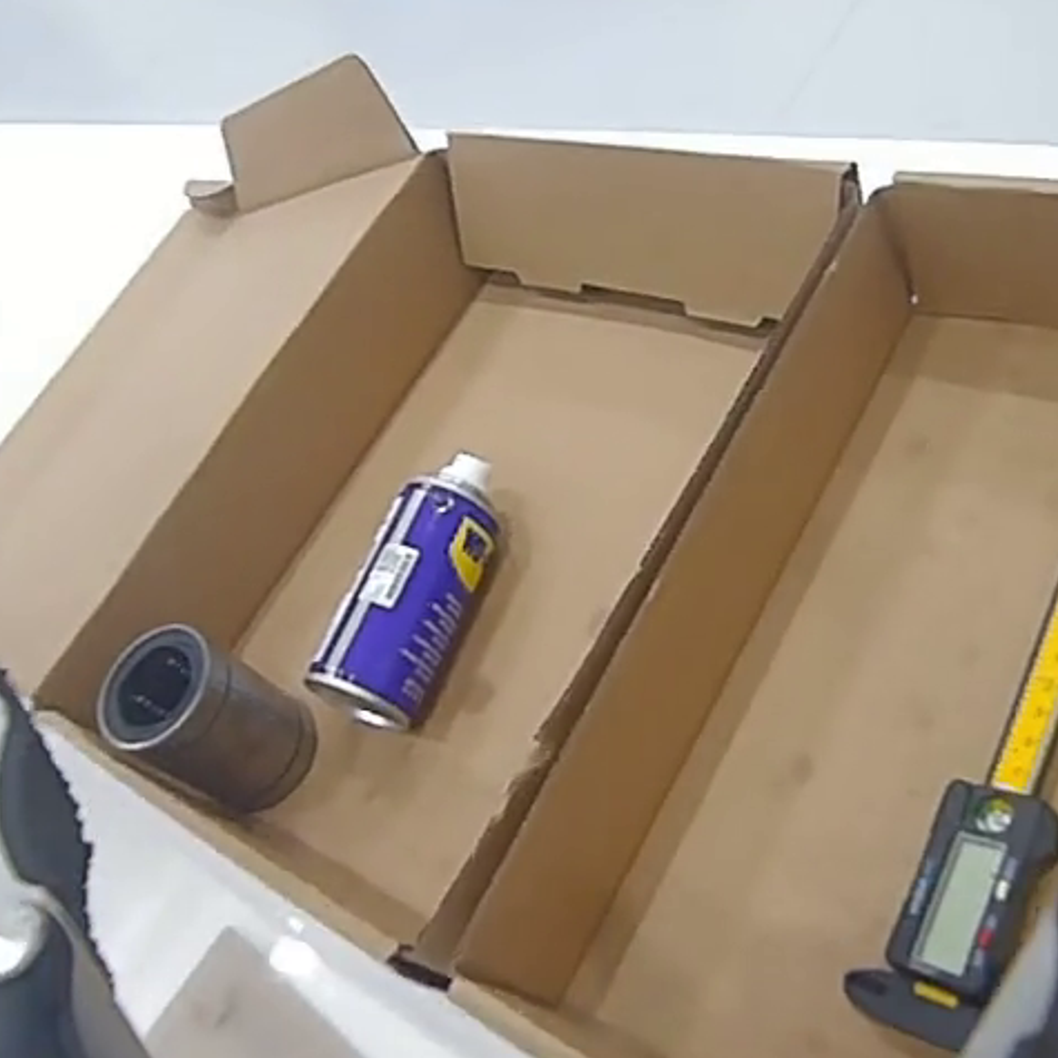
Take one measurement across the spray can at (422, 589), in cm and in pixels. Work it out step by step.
Physical size ≈ 4.4 cm
Opposite edges: (368, 562), (469, 614)
Size in the image = √((469 − 368)² + (614 − 562)²) = 114 px
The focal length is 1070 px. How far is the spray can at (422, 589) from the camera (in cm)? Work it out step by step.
Depth = focal length × physical size ÷ size in the image = 1070 × 4.4 ÷ 114 = 41.3 cm
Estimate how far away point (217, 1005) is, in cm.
39.6
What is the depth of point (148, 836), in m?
0.45
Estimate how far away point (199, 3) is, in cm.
305.8
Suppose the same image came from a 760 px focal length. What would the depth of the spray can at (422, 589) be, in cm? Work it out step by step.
Depth = focal length × physical size ÷ size in the image = 760 × 4.4 ÷ 114 = 29.3 cm
